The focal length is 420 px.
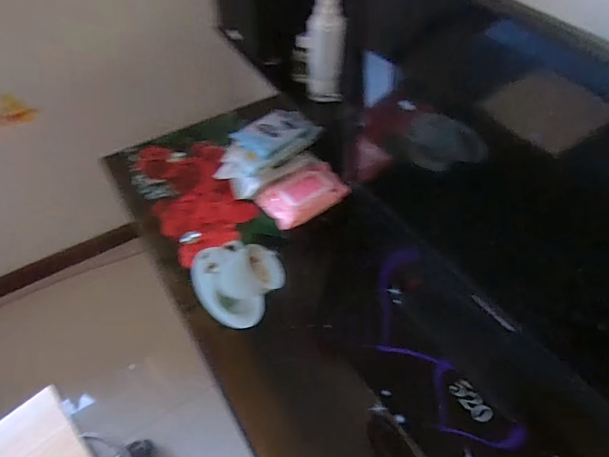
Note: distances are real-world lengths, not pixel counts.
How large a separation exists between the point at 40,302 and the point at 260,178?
164.6 cm

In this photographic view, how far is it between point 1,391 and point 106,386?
0.61 meters

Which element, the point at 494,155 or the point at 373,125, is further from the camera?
the point at 373,125

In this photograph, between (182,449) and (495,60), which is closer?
(495,60)

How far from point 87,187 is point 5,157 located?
0.36 meters

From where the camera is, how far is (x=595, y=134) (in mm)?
690

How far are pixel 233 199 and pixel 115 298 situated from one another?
183.1 centimetres

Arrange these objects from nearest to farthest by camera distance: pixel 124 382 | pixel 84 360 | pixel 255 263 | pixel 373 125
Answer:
pixel 255 263 < pixel 373 125 < pixel 84 360 < pixel 124 382

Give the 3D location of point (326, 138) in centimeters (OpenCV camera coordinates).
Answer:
(4.3, -17.6, 81.3)

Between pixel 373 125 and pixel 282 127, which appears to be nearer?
pixel 282 127

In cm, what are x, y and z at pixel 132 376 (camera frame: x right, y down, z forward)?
(-103.9, 88.8, 250.7)

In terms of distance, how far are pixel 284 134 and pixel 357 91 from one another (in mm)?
257

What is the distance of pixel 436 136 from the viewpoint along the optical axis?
85.0 centimetres

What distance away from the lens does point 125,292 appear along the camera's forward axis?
2372 millimetres

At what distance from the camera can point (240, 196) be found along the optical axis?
31.45 inches

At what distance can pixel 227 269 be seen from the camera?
0.73 m

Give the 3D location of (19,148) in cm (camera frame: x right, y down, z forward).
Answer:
(-97.8, -27.4, 143.0)

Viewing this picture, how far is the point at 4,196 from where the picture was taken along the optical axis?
4.784ft

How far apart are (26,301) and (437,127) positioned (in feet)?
6.11

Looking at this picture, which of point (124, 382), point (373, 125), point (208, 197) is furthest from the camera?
point (124, 382)

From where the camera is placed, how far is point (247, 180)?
2.596 ft

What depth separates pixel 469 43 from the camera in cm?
83.1

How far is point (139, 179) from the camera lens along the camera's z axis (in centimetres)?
86.9
